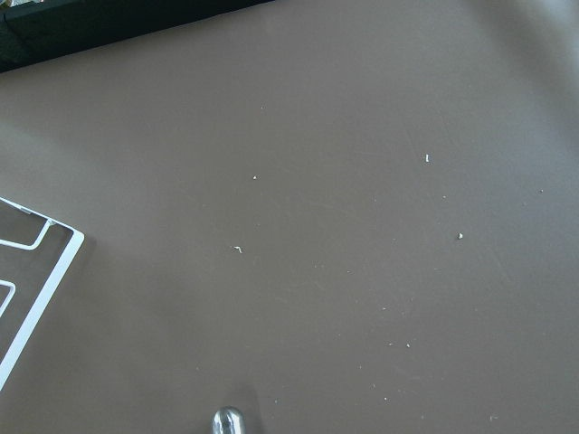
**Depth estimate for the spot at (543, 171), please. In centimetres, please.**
35.0

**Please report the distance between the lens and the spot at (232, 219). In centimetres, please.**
34.6

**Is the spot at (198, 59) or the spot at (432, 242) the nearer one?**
spot at (432, 242)

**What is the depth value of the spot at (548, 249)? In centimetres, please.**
33.0

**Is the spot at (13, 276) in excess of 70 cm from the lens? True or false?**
false

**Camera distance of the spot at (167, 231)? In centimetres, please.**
34.5

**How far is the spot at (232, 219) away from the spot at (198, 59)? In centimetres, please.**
16.3

